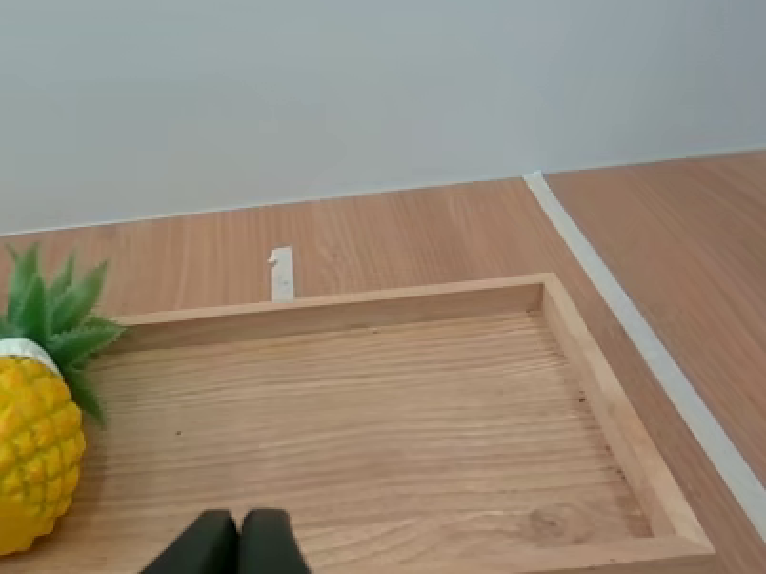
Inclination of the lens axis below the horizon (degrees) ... 33°
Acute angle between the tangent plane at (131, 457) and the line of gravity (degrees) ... 90°
